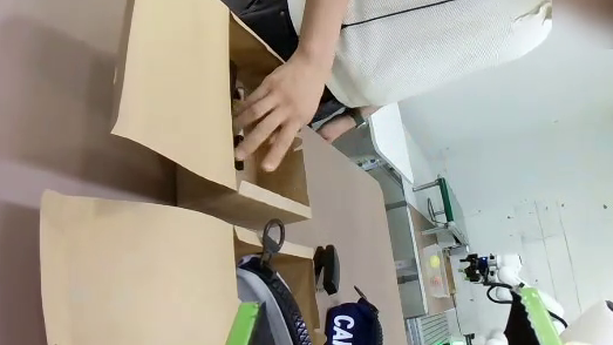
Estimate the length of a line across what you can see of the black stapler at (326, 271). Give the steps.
True size: about 8.9 cm
Endpoints: (324, 247), (329, 295)
Size in pixels = sqrt((329 - 324)^2 + (295 - 247)^2) = 48 px
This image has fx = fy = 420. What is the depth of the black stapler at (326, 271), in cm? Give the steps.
Distance from the camera = focal length * true size / size in pixels = 420 * 8.9 / 48 = 77.9 cm
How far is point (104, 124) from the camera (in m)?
0.362
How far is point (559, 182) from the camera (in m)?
3.621
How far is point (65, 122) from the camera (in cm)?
31.3
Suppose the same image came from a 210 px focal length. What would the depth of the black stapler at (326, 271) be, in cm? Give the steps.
Distance from the camera = focal length * true size / size in pixels = 210 * 8.9 / 48 = 38.9 cm
